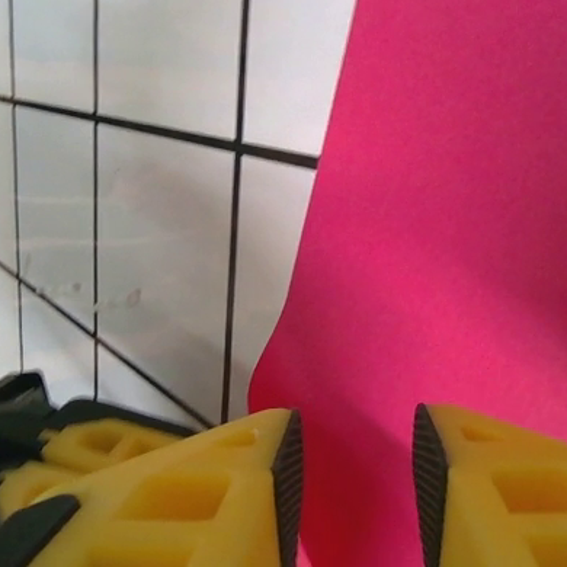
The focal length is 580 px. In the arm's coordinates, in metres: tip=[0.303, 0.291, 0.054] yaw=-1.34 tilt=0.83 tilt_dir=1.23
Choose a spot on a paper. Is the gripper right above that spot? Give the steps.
Paper: pixel (537, 205)
Where the gripper would land: (493, 373)
Offset right in the picture: about 0.011 m
Offset up in the picture: about 0.037 m
Picture right, in the arm's axes = (cos(yaw), sin(yaw)) = (cos(-1.34), sin(-1.34)) = (0.229, -0.973)
Picture up, in the arm's axes = (-sin(yaw), cos(yaw)) = (0.973, 0.229)
Move = offset right * picture right + offset up * picture up = 0.011 * (0.229, -0.973) + 0.037 * (0.973, 0.229) = (0.039, -0.002) m
Target = tip + move = (0.303, 0.291) + (0.039, -0.002) = (0.342, 0.289) m
Distance to move = sqrt(0.039^2 + (-0.002)^2) = 0.039 m
Lined up (within 0.02 m)? 0.039 >= 0.02, so no
